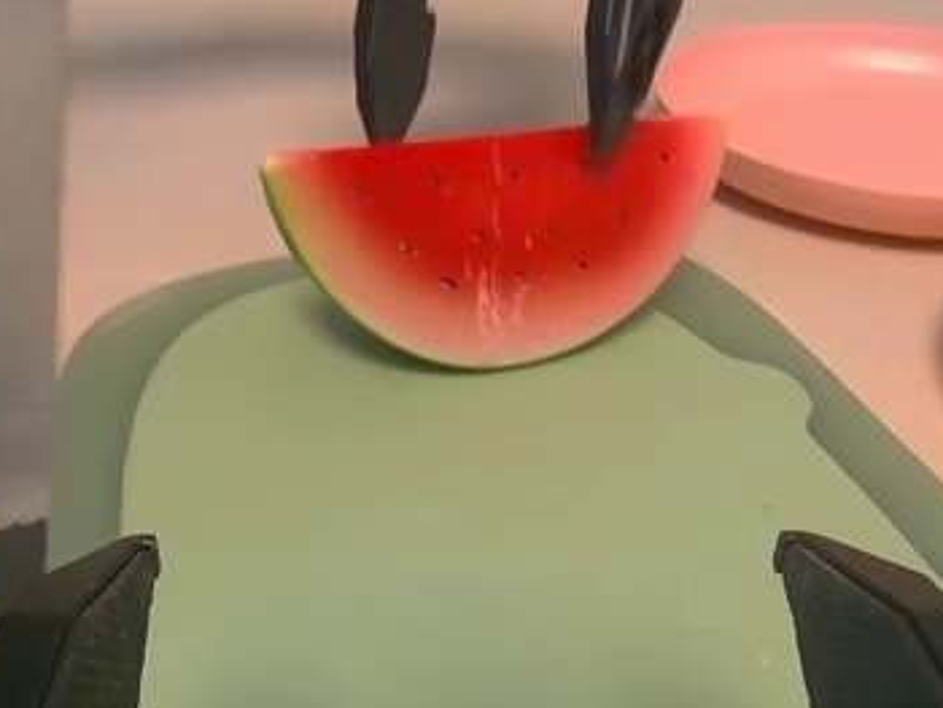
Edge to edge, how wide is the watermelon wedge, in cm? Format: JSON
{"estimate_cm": 5.6}
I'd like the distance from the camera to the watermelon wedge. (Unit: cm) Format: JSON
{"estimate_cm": 26.1}
